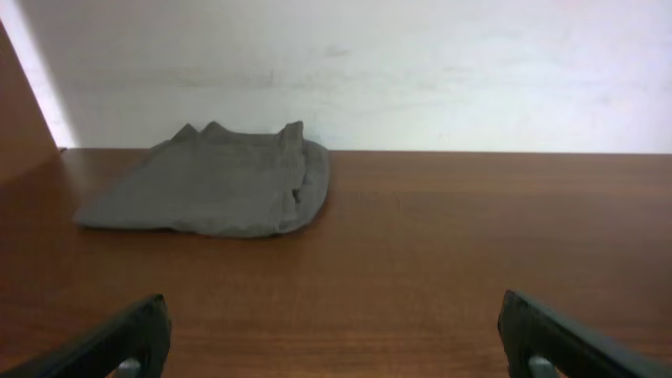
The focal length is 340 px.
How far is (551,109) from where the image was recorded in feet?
1.91

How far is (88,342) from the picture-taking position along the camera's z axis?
6.6 cm

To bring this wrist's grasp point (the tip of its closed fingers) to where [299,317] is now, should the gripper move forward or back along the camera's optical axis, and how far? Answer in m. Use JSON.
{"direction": "forward", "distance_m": 0.207}

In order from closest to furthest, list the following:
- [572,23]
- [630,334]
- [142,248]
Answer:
[630,334] → [142,248] → [572,23]

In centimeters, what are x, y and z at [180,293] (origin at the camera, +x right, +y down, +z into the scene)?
(-15.2, 10.0, 32.7)

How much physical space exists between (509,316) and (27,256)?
0.48 m

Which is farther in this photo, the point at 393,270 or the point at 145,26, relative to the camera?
the point at 145,26

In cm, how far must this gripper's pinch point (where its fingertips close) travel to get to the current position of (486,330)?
24.9

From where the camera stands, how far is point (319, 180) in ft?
1.56

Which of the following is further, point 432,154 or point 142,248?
point 432,154

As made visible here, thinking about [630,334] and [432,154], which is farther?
[432,154]

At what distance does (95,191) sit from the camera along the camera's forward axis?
0.50m

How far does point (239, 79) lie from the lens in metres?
0.58

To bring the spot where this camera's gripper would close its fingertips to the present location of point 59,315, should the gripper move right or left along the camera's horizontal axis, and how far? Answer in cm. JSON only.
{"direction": "left", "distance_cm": 25.0}

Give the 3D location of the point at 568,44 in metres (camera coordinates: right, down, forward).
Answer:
(0.363, -0.228, 0.530)

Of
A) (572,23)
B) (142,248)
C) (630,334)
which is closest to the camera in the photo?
(630,334)

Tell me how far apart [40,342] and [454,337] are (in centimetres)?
34.3

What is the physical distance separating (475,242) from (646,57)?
0.45 m

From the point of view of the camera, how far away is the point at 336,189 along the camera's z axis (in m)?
0.50

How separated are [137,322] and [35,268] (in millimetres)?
393

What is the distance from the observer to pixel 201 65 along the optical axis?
56.9cm

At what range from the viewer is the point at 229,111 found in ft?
1.99

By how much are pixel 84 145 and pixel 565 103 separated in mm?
881

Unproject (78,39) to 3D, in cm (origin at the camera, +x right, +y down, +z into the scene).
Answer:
(-42.9, -24.8, 55.7)

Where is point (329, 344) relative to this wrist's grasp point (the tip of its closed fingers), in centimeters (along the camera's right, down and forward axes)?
(-0.6, 9.3, 18.3)

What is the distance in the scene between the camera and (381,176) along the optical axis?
0.54 m

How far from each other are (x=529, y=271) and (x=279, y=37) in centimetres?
47.9
